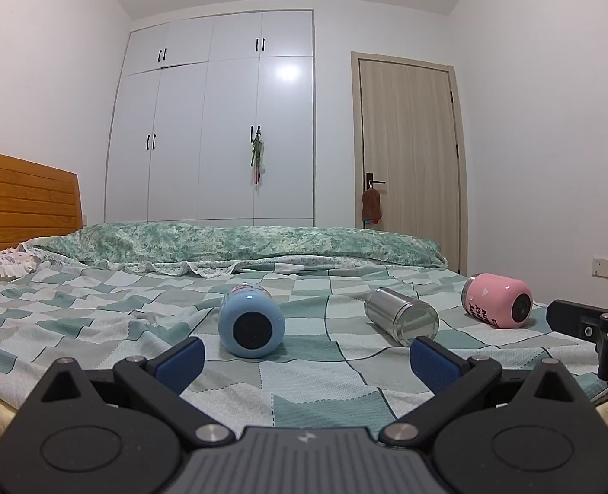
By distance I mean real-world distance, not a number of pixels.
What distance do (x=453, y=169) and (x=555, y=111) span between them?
1.119m

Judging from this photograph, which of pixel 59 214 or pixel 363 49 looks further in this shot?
pixel 363 49

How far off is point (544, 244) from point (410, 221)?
106.5 cm

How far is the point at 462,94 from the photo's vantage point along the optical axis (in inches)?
91.07

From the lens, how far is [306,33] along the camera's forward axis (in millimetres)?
2311

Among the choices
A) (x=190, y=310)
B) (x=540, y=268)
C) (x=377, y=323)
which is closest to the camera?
(x=377, y=323)

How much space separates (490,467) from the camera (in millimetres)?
43

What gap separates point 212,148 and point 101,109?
1086 mm

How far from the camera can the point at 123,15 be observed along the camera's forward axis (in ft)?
6.858

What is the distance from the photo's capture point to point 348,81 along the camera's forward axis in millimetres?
2328

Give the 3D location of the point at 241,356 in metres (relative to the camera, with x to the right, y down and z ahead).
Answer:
(-0.075, 0.132, 0.371)

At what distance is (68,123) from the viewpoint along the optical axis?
5.698 ft

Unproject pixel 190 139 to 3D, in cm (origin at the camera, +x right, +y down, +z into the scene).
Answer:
(-88.8, -84.4, 233.0)

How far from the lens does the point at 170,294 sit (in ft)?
2.299

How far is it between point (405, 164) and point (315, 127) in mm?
746

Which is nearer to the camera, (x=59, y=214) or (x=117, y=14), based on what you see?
(x=59, y=214)

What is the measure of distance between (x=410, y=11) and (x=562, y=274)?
8.464 ft

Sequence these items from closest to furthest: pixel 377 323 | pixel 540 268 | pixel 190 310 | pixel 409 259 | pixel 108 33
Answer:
pixel 377 323 → pixel 190 310 → pixel 409 259 → pixel 540 268 → pixel 108 33

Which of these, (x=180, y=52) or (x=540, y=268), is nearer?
(x=540, y=268)

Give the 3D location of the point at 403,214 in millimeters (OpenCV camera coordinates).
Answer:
(751, -253, 2371)

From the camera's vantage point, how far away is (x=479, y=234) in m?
2.236

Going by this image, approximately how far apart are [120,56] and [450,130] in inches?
118.09

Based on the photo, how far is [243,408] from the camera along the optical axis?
0.778 feet
